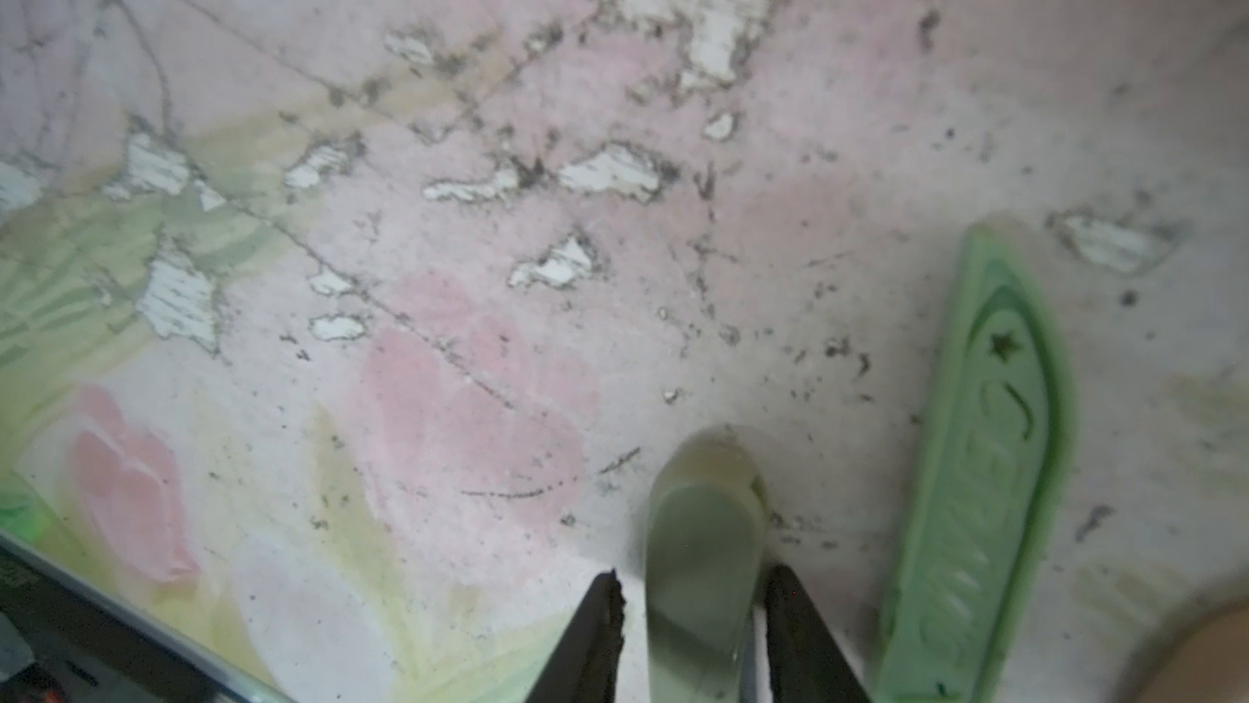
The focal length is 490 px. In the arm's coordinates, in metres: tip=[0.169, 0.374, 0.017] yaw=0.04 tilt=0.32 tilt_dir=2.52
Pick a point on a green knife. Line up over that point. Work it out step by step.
Green knife: at (978, 483)
Where the gripper would land: (690, 602)
Error right in the picture ≈ 0.045 m
Error up in the picture ≈ 0.033 m
Picture right, in the arm's axes = (cos(yaw), sin(yaw)) = (cos(0.04), sin(0.04)) = (0.999, 0.040)
Picture up, in the arm's axes = (-sin(yaw), cos(yaw)) = (-0.040, 0.999)
Move = error right × picture right + error up × picture up = 0.045 × (0.999, 0.040) + 0.033 × (-0.040, 0.999) = (0.044, 0.035) m
New position = tip + move = (0.169, 0.374) + (0.044, 0.035) = (0.213, 0.409) m
Length of the move = √(0.044² + 0.035²) = 0.056 m
Lined up to begin with (within 0.02 m)? 0.056 ≥ 0.02, so no
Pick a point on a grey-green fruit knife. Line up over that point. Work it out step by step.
Grey-green fruit knife: at (703, 534)
Where the gripper would land: (690, 602)
Error right in the picture ≈ 0.004 m
Error up in the picture ≈ 0.019 m
Picture right, in the arm's axes = (cos(yaw), sin(yaw)) = (cos(0.04), sin(0.04)) = (0.999, 0.040)
Picture up, in the arm's axes = (-sin(yaw), cos(yaw)) = (-0.040, 0.999)
Move = error right × picture right + error up × picture up = 0.004 × (0.999, 0.040) + 0.019 × (-0.040, 0.999) = (0.003, 0.019) m
New position = tip + move = (0.169, 0.374) + (0.003, 0.019) = (0.172, 0.393) m
Length of the move = √(0.003² + 0.019²) = 0.019 m
Lined up to begin with (within 0.02 m)? 0.019 < 0.02, so yes
